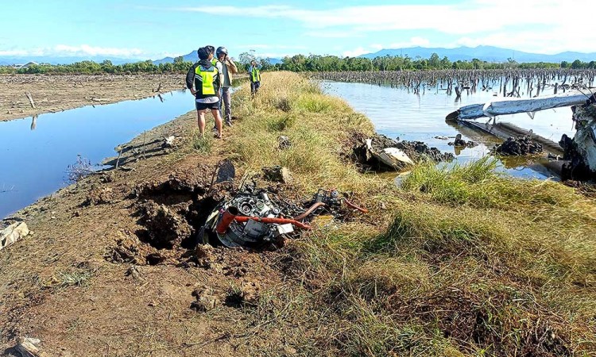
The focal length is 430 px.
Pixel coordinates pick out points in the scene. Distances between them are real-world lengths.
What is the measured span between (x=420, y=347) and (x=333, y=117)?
440 inches

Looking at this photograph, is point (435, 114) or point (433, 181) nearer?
point (433, 181)

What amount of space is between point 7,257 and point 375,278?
4.14 m

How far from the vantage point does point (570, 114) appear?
64.7ft

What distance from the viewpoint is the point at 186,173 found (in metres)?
6.41

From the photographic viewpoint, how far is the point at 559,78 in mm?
46688

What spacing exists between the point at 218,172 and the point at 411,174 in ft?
9.84

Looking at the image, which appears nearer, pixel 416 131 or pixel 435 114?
pixel 416 131

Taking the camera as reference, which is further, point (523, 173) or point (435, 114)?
point (435, 114)

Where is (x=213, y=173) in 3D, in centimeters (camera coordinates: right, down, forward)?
(-126, -8, 649)

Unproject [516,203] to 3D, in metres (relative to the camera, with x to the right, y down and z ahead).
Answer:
(2.77, 0.32, 5.51)

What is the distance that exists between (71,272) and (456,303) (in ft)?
10.9

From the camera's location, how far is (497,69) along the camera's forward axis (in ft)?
189

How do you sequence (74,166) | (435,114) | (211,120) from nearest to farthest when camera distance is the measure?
(74,166) → (211,120) → (435,114)

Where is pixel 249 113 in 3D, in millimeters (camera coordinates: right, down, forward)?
(-1395, -1872, 12406)

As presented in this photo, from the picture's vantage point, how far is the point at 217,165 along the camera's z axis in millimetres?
6590

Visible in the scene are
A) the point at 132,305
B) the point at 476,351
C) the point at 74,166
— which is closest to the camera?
the point at 476,351

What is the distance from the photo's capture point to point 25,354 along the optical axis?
277 centimetres

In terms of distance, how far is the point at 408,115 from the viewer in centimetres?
1998

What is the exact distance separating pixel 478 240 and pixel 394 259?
83 cm

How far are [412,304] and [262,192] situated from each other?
2.42 m

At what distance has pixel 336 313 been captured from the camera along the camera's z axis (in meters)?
3.26

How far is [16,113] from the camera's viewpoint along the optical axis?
18.4 m
